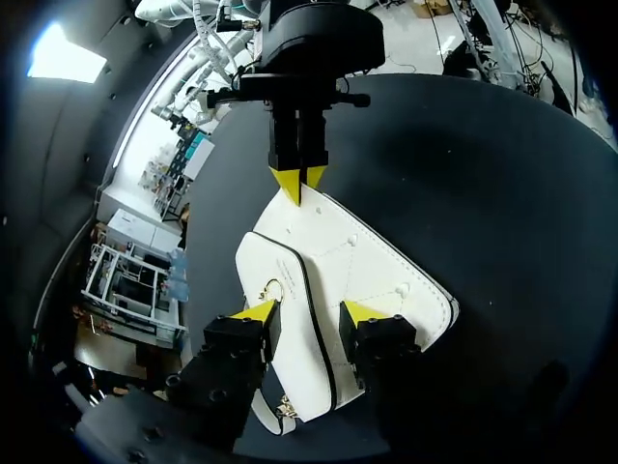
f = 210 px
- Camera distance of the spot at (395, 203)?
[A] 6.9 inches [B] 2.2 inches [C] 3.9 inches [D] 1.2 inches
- A
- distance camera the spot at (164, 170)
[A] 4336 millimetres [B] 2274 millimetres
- A
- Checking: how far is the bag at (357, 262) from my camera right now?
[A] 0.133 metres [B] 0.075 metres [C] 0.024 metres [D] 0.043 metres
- A
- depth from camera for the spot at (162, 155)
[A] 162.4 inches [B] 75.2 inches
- A
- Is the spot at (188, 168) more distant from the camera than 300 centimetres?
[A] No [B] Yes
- A
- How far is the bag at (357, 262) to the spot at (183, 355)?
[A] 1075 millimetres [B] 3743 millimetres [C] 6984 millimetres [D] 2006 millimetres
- B
